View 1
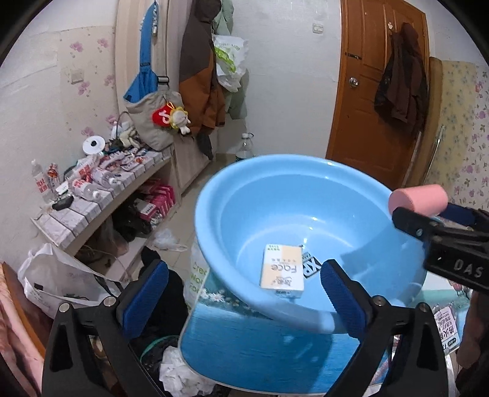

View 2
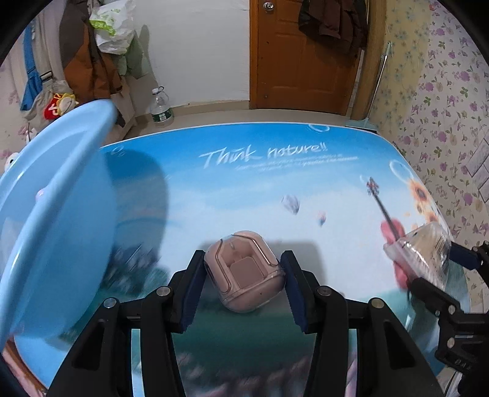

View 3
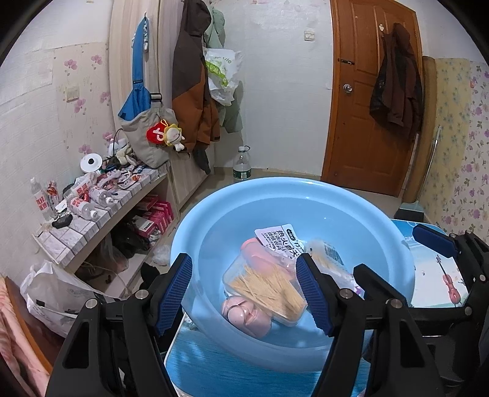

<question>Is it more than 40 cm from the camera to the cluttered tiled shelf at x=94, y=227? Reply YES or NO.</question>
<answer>YES.</answer>
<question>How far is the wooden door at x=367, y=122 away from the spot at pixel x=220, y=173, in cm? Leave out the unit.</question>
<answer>142.1</answer>
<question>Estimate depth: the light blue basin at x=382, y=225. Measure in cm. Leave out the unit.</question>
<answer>19.2</answer>
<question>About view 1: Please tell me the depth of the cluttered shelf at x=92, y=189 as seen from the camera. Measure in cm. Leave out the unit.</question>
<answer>52.6</answer>
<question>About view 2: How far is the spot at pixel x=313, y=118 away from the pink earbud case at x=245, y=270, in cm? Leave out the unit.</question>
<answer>157.7</answer>
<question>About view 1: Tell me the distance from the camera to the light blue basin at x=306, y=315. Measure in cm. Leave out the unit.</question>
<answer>8.9</answer>
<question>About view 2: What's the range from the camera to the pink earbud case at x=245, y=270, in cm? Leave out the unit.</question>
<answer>9.8</answer>
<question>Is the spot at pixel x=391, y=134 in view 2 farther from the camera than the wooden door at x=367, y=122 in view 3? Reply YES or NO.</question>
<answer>NO.</answer>
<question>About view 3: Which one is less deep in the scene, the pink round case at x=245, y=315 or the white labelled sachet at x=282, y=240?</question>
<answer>pink round case</answer>
